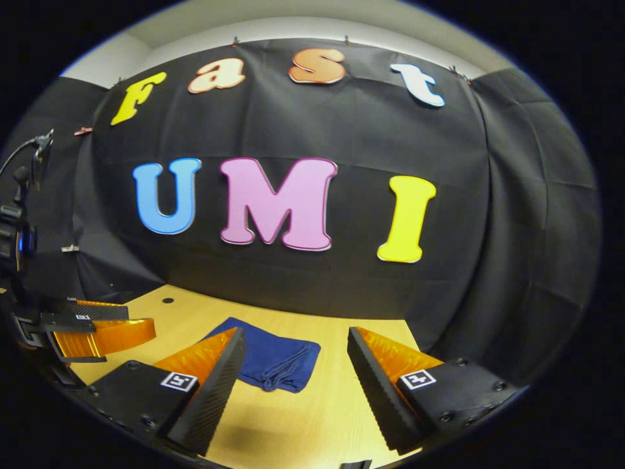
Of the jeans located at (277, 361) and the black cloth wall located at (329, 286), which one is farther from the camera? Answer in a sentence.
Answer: The black cloth wall is the more distant one.
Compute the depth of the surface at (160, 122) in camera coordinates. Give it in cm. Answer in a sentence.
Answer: It's about 56.2 centimeters away.
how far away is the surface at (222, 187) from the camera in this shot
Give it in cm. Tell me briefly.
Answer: 63.6 centimeters, roughly.
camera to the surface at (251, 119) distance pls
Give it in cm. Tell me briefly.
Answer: Around 57.6 centimeters.
